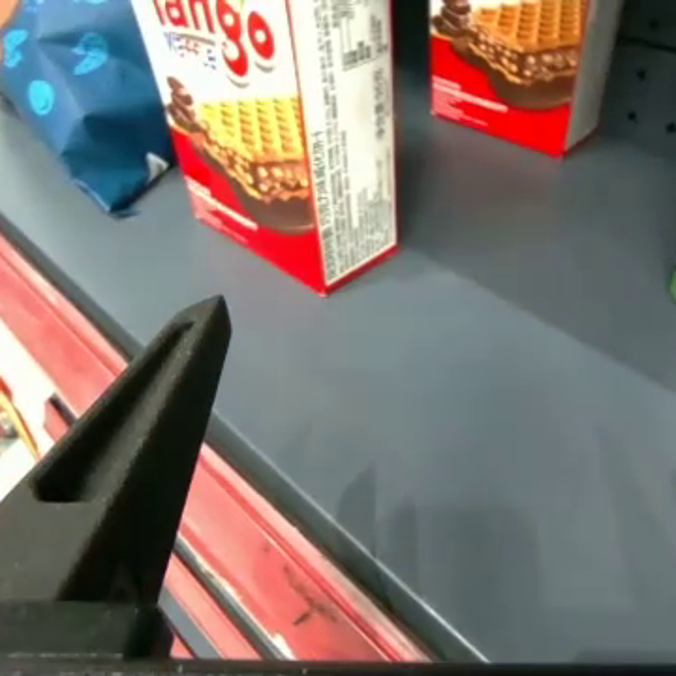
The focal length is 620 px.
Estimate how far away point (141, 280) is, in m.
0.292
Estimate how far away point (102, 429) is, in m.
0.088
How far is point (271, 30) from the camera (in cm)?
22.3
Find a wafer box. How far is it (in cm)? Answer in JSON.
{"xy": [271, 66], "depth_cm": 23.4}
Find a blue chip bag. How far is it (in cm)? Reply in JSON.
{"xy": [59, 57], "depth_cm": 30.9}
